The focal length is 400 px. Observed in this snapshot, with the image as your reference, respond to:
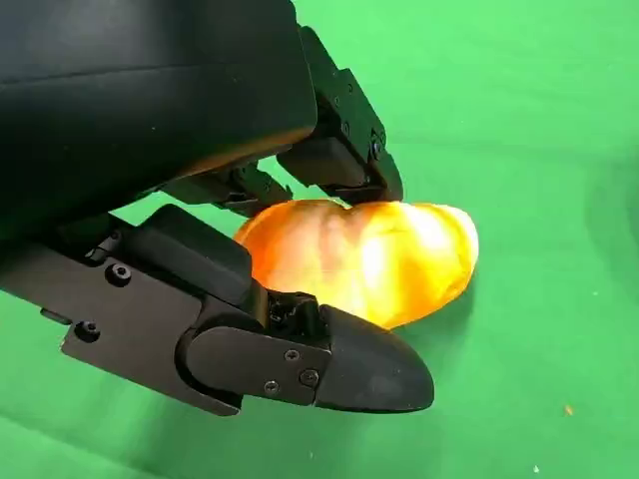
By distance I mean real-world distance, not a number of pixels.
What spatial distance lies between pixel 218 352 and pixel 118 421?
0.11 metres

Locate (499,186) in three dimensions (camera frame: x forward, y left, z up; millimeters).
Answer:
(226, -101, 32)

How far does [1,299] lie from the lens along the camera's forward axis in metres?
0.21

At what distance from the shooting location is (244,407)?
0.16 meters

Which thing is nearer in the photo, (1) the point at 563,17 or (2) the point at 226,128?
(2) the point at 226,128

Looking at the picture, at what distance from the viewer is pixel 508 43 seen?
1.073 feet

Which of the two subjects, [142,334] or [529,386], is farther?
[529,386]

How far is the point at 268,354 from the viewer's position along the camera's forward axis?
0.284 feet

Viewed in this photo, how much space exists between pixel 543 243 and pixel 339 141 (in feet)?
0.44

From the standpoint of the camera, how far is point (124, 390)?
16.9cm

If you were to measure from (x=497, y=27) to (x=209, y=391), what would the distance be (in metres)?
0.39

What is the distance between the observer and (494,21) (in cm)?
35.4

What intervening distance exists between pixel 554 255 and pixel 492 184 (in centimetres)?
5.5

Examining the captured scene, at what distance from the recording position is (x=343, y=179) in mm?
138

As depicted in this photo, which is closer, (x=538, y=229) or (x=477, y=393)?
(x=477, y=393)

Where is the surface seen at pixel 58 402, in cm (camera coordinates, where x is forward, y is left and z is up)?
(16.8, 11.6, -7.0)

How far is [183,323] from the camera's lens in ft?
0.27

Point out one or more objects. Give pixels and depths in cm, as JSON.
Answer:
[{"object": "bread", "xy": [369, 260], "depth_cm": 13.3}]
